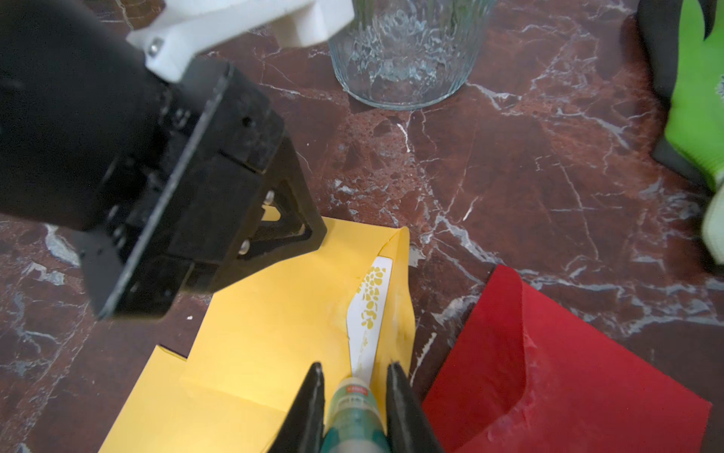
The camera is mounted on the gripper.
The estimated depth of the glue stick located at 353,408 from the camera is 7.1 centimetres.
The white patterned card located at 371,298 sits 15.4 centimetres from the camera.
In this image, the depth of the surface at 76,132 is roughly 5.9 centimetres.
The estimated distance from the glue stick located at 353,408 to the white patterned card located at 371,298 is 8.4 centimetres.
The distance of the surface at 90,333 from the surface at 453,290 is about 23.1 centimetres.
The camera depth at the surface at 90,333 is 16.3 centimetres.
Between the surface at 220,189 and the surface at 540,172, the nearer to the camera turns out to be the surface at 220,189.
The estimated distance from the surface at 540,172 to the surface at 389,255 is 12.2 centimetres.
